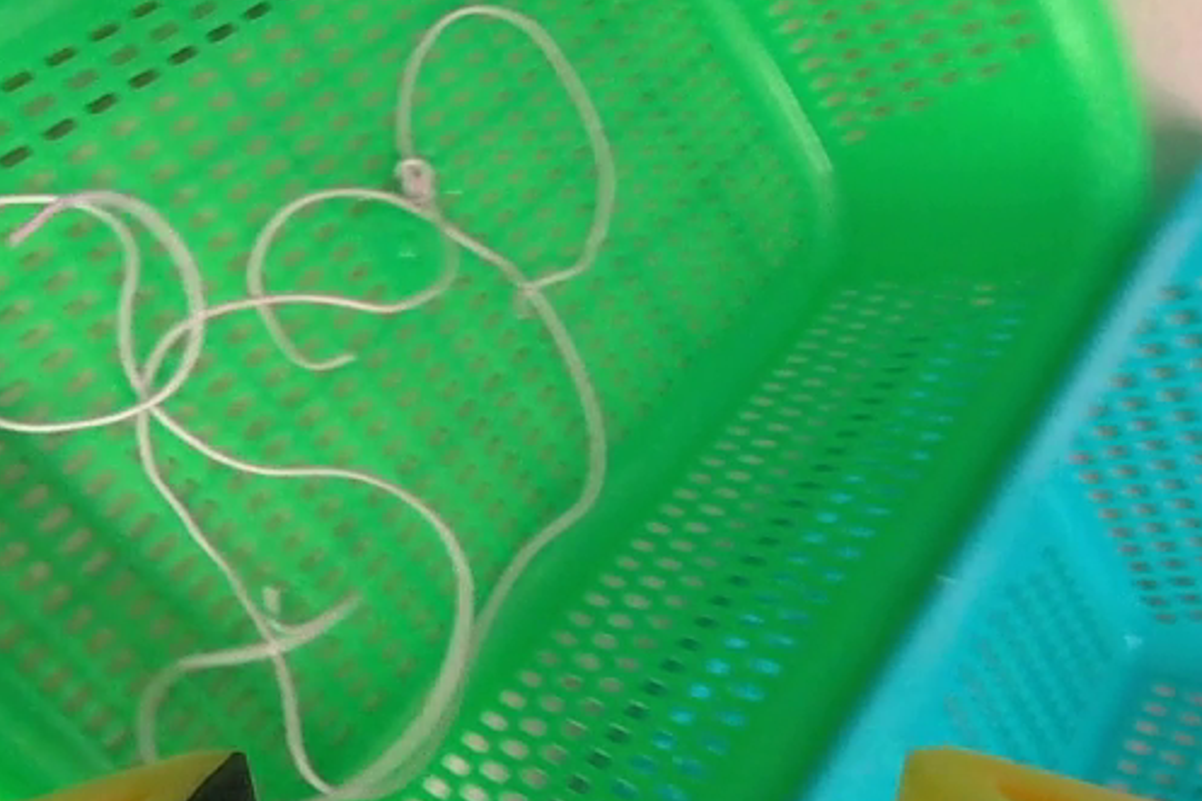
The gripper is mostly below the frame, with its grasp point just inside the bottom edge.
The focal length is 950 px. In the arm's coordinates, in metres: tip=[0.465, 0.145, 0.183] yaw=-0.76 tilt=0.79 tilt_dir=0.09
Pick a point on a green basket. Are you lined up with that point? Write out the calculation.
Green basket: pixel (854, 71)
Going straight down, the gripper lands at: (206, 660)
Gap right in the picture ≈ 0.193 m
Gap up in the picture ≈ 0.183 m
Picture right, in the arm's axes = (cos(yaw), sin(yaw)) = (cos(-0.76), sin(-0.76)) = (0.725, -0.689)
Picture up, in the arm's axes = (-sin(yaw), cos(yaw)) = (0.689, 0.725)
Move = gap right * picture right + gap up * picture up = 0.193 * (0.725, -0.689) + 0.183 * (0.689, 0.725) = (0.266, 0.000) m
Goal = tip + move = (0.465, 0.145) + (0.266, 0.000) = (0.731, 0.145) m
Length of the move = sqrt(0.266^2 + 0.000^2) = 0.266 m
Lined up (within 0.02 m)? 0.266 >= 0.02, so no
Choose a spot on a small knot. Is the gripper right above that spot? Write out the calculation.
Small knot: pixel (419, 185)
Going straight down, the gripper lands at: (206, 660)
Gap right in the picture ≈ 0.048 m
Gap up in the picture ≈ 0.122 m
Picture right, in the arm's axes = (cos(yaw), sin(yaw)) = (cos(-0.76), sin(-0.76)) = (0.725, -0.689)
Picture up, in the arm's axes = (-sin(yaw), cos(yaw)) = (0.689, 0.725)
Move = gap right * picture right + gap up * picture up = 0.048 * (0.725, -0.689) + 0.122 * (0.689, 0.725) = (0.119, 0.055) m
Goal = tip + move = (0.465, 0.145) + (0.119, 0.055) = (0.584, 0.200) m
Length of the move = sqrt(0.119^2 + 0.055^2) = 0.131 m
Lined up (within 0.02 m)? 0.131 >= 0.02, so no
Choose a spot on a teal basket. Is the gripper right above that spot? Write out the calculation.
Teal basket: pixel (1123, 632)
Going straight down, the gripper lands at: (206, 660)
Gap right in the picture ≈ 0.393 m
Gap up in the picture ≈ -0.014 m, ignoring height (the point only appears above the landing spot because of the viewpoint)
Picture right, in the arm's axes = (cos(yaw), sin(yaw)) = (cos(-0.76), sin(-0.76)) = (0.725, -0.689)
Picture up, in the arm's axes = (-sin(yaw), cos(yaw)) = (0.689, 0.725)
Move = gap right * picture right + gap up * picture up = 0.393 * (0.725, -0.689) + (-0.014) * (0.689, 0.725) = (0.275, -0.281) m
Goal = tip + move = (0.465, 0.145) + (0.275, -0.281) = (0.740, -0.136) m
Length of the move = sqrt(0.275^2 + (-0.281)^2) = 0.393 m
Lined up (within 0.02 m)? 0.393 >= 0.02, so no
